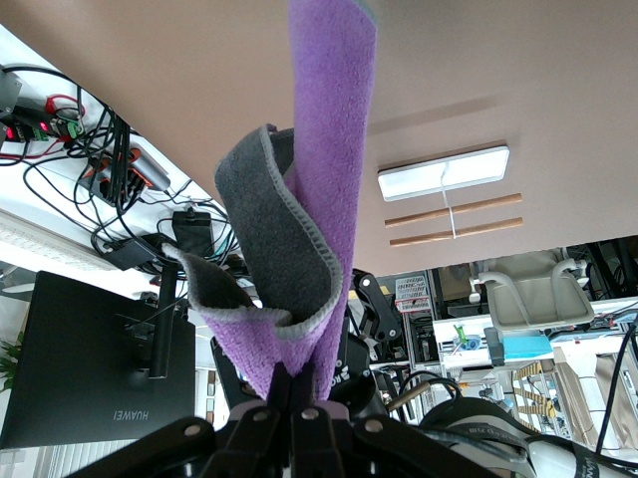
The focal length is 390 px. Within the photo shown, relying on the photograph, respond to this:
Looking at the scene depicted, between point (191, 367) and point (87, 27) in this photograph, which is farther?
point (191, 367)

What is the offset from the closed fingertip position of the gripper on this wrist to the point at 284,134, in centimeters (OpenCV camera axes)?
(-0.7, -11.1, 2.5)

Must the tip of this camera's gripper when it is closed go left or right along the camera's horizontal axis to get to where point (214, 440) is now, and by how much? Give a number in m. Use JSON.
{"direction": "left", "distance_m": 0.020}

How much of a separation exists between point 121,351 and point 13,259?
30.6 centimetres

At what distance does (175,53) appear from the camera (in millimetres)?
463

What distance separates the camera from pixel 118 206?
645 millimetres

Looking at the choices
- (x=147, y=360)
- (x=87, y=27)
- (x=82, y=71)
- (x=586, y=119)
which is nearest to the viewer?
(x=87, y=27)

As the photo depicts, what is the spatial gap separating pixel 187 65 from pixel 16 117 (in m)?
0.264

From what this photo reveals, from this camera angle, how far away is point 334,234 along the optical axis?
0.540 ft

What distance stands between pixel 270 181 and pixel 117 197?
0.551 metres

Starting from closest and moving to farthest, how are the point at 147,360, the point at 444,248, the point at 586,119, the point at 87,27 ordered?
the point at 87,27 → the point at 586,119 → the point at 147,360 → the point at 444,248

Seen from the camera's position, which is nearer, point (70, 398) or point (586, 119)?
point (586, 119)

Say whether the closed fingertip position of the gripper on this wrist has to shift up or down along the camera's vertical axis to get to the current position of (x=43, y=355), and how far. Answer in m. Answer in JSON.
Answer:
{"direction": "down", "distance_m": 0.148}

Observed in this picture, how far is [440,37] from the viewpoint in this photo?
18.51 inches

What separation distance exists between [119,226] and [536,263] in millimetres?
1732

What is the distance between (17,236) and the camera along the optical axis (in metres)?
0.766

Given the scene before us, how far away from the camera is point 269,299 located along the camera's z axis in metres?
0.167

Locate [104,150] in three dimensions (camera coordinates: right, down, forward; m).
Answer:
(-0.338, -0.140, 0.595)

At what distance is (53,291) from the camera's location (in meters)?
0.751

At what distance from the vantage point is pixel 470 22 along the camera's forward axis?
0.455m

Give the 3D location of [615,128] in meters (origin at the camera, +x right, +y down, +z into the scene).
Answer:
(0.498, -0.189, 0.647)

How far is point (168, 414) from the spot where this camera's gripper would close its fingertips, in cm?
95.6

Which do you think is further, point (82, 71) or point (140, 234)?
point (140, 234)

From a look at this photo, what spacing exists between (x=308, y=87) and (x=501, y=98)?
19.87 inches

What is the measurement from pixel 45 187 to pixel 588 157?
3.311 ft

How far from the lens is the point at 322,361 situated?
0.503 feet

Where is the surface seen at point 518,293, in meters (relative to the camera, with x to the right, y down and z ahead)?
(0.906, 0.242, 1.761)
